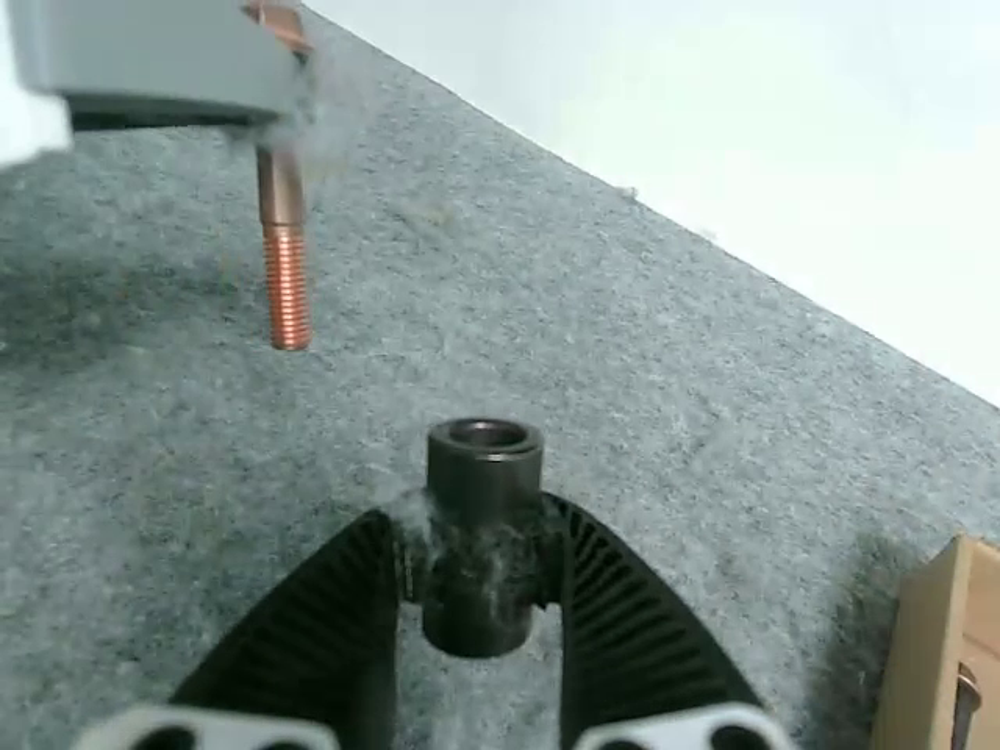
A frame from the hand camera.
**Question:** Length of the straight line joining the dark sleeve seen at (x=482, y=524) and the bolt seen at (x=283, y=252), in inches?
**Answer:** 3.5 in

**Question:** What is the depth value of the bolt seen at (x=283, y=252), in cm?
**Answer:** 16.3 cm

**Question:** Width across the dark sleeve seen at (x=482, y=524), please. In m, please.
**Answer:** 0.026 m

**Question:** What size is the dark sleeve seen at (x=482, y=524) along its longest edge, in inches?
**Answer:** 1.5 in

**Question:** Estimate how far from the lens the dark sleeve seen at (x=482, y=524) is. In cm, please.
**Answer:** 10.9 cm

